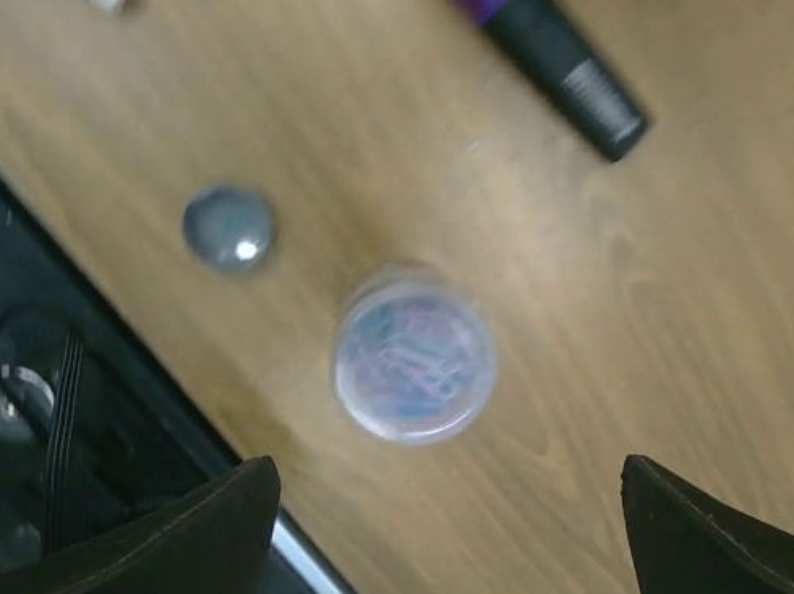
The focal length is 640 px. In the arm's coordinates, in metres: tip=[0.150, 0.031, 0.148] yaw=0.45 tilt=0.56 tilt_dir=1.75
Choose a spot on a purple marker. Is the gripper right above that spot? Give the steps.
Purple marker: pixel (527, 25)
Where the gripper would land: (413, 357)
Gap right in the image ≈ 0.047 m
Gap up in the image ≈ 0.115 m
Image right, in the arm's axes = (cos(yaw), sin(yaw)) = (cos(0.45), sin(0.45)) = (0.900, 0.435)
Image up, in the arm's axes = (-sin(yaw), cos(yaw)) = (-0.435, 0.900)
Move = gap right × image right + gap up × image up = 0.047 × (0.900, 0.435) + 0.115 × (-0.435, 0.900) = (-0.008, 0.124) m
Target = tip + move = (0.150, 0.031) + (-0.008, 0.124) = (0.142, 0.155) m
Length of the move = √((-0.008)² + 0.124²) = 0.124 m
Lined up (within 0.02 m)? 0.124 ≥ 0.02, so no
